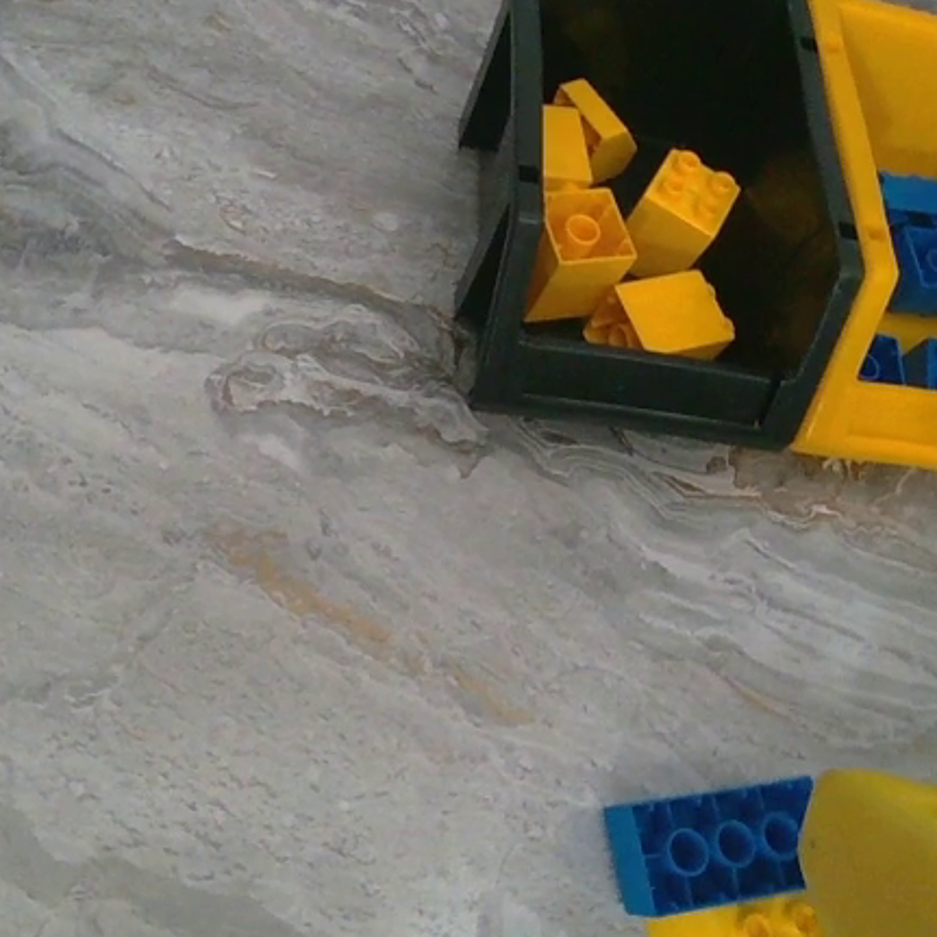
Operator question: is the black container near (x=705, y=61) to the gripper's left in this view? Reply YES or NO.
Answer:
NO
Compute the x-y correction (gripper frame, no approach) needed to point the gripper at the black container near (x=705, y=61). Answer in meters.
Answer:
Right by 0.137 meters, up by 0.084 meters
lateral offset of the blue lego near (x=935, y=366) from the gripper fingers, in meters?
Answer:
Right by 0.227 meters
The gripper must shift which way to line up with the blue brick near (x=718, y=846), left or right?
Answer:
Right
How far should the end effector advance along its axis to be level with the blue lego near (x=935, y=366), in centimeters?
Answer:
Approx. 26.6 centimeters
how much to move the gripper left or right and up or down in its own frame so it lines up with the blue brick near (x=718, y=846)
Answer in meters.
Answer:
Right by 0.103 meters, down by 0.131 meters
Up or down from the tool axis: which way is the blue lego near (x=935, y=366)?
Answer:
Down
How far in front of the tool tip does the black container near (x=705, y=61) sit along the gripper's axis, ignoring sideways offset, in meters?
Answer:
Approx. 0.331 meters
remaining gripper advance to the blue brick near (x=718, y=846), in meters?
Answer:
Approx. 0.116 meters
